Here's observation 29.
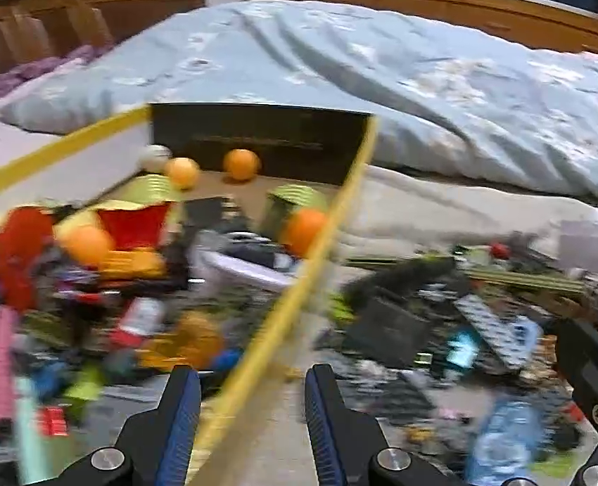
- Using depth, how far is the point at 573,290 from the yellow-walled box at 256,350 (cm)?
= 23.9
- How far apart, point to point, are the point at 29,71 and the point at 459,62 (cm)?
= 96.9
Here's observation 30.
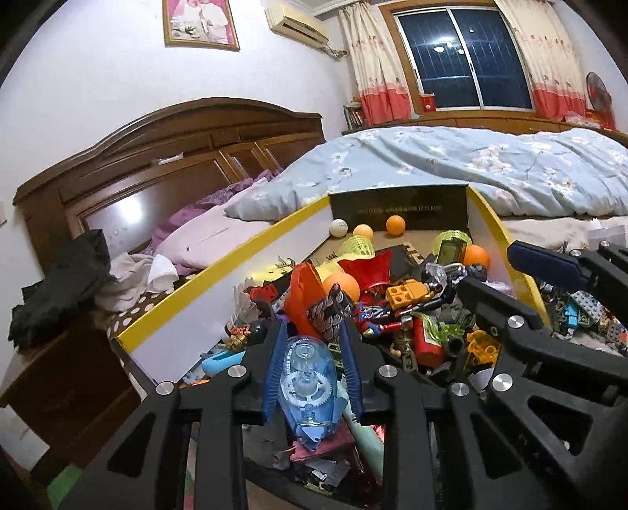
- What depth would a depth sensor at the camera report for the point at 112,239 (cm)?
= 57.5
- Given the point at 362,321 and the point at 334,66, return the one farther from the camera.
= point at 334,66
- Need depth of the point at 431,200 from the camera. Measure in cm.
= 42.6
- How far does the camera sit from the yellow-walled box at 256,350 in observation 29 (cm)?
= 15.7
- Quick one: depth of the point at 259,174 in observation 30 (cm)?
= 113.4
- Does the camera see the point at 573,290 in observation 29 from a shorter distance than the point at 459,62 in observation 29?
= yep
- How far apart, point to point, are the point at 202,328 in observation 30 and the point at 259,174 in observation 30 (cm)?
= 103.2
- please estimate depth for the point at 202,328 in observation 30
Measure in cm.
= 26.0
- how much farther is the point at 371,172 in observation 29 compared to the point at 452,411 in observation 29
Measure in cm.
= 32.3
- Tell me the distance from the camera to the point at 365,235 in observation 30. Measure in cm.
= 44.4
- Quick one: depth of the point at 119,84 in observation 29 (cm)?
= 69.5
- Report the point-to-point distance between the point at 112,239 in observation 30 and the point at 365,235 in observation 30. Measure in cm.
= 76.1
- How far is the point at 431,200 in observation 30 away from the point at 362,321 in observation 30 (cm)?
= 37.5
